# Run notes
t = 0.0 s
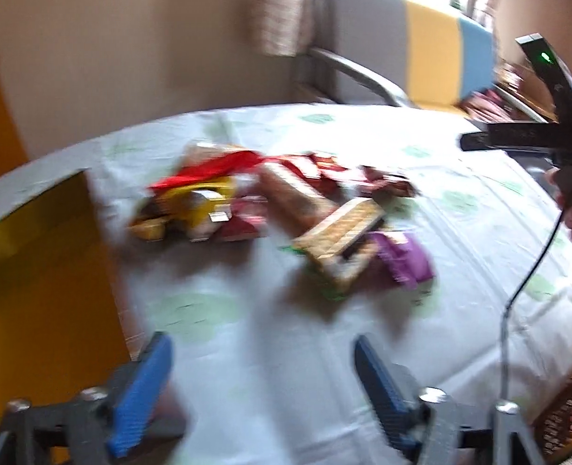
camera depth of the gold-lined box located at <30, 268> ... 8.2 inches
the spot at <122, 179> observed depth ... 11.9 inches
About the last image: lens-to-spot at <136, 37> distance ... 34.6 inches
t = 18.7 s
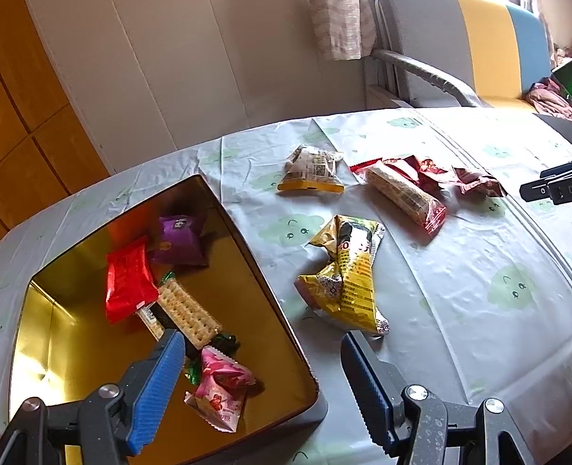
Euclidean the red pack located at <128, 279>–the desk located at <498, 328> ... 13.3 inches
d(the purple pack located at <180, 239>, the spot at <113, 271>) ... 3.6 inches
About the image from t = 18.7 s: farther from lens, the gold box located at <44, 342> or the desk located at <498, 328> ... The gold box
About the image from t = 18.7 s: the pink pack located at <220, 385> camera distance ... 6.4 inches
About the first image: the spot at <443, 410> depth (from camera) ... 2.5 inches
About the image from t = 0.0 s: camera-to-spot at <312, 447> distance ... 5.3 inches
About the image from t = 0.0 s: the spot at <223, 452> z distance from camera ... 5.1 inches
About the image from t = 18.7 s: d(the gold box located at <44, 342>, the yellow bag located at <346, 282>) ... 13.4 inches
